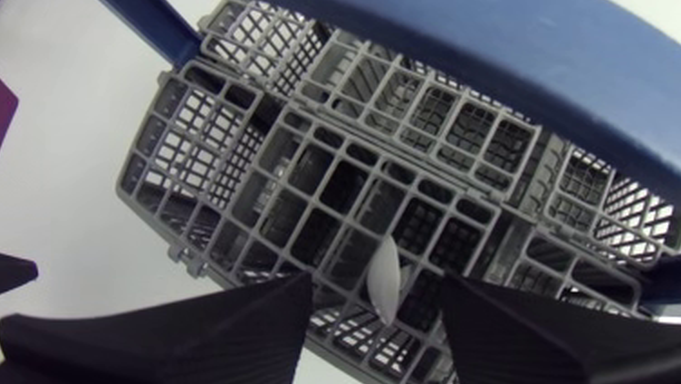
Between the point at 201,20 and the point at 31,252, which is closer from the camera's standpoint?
the point at 201,20

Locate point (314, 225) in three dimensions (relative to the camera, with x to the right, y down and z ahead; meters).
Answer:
(-0.010, 0.012, 0.150)

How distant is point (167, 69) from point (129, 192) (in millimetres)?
211

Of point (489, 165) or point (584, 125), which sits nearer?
point (584, 125)

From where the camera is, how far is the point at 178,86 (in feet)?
0.577

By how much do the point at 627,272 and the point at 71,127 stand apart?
0.471 m

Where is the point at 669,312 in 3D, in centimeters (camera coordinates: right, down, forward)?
(10.6, 4.2, 9.9)

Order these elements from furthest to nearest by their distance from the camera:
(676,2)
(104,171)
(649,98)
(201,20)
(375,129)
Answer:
(104,171), (676,2), (201,20), (375,129), (649,98)

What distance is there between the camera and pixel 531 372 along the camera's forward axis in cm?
6.5

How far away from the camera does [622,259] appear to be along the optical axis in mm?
112

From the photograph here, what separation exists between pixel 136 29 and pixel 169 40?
2.0 centimetres

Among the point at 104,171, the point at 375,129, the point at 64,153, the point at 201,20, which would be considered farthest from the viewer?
the point at 64,153

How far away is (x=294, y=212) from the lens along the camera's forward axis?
0.157m

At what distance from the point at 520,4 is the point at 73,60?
511mm

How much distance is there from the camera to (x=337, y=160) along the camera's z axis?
0.479 ft

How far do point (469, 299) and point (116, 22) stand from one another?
1.500 ft

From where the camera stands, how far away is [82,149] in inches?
13.96

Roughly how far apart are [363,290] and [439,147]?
55 mm

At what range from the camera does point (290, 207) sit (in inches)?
6.08

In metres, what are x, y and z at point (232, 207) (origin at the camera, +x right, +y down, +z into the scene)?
(-0.041, 0.006, 0.153)

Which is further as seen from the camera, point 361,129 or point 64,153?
point 64,153

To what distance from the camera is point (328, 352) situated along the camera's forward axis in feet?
0.433

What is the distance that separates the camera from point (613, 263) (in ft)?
0.368
